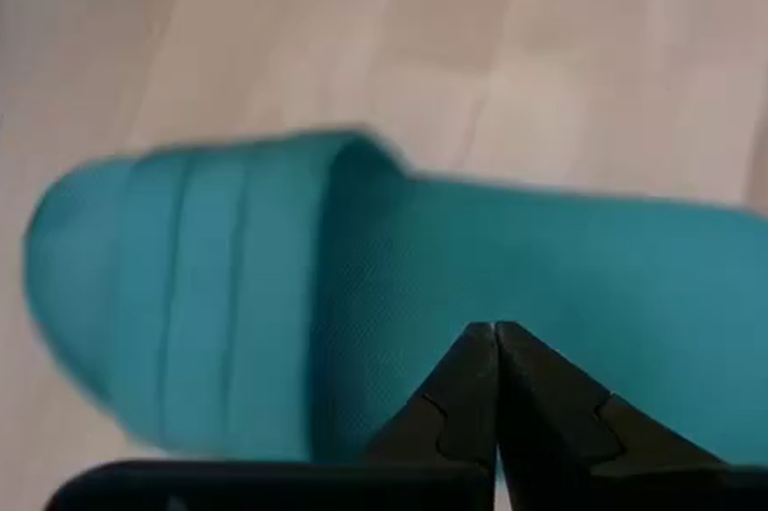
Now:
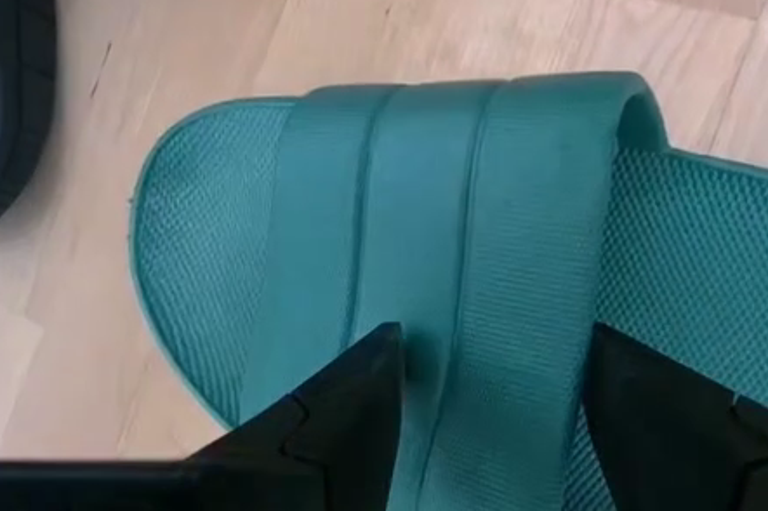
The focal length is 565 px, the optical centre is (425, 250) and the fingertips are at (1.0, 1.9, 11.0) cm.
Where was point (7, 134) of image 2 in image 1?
out of view
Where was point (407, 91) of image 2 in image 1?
[206, 151]
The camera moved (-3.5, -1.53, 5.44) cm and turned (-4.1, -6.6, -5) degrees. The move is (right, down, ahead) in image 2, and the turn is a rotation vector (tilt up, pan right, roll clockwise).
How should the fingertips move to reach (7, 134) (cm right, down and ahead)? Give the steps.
Match in image 1: out of view, so can't triangulate
Depth ≈ 18.8 cm
Right of the camera ≈ -14.1 cm
Down from the camera ≈ -3.9 cm
Offset = (right, down, depth) − fingertips = (-14.1, -3.9, 18.8) − (1.0, 1.9, 11.0) = (-15.1, -5.8, 7.8) cm
Between the fingers? no
